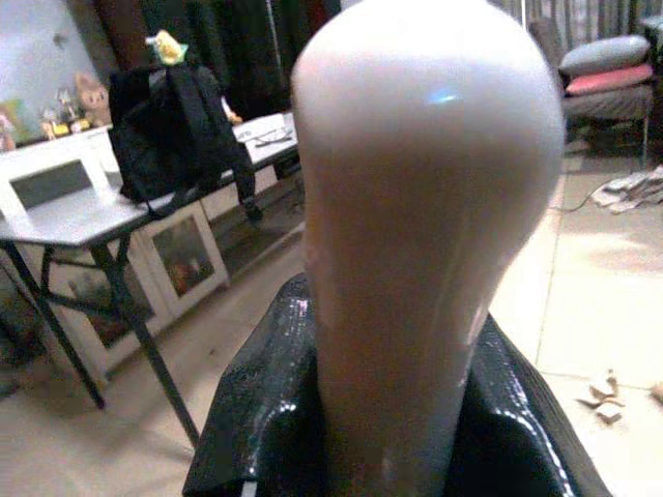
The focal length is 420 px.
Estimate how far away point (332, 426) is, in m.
0.061
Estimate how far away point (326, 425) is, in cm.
6.1
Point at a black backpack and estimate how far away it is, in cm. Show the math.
Location: (173, 142)
Edge pixels: (116, 156), (235, 138)
Span in the image = sqrt((235 - 116)^2 + (156 - 138)^2) = 120 px
True span ≈ 25.2 cm
Distance = focal length * true span / span in the image = 420 * 25.2 / 120 = 88.2 cm
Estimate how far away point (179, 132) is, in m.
0.874
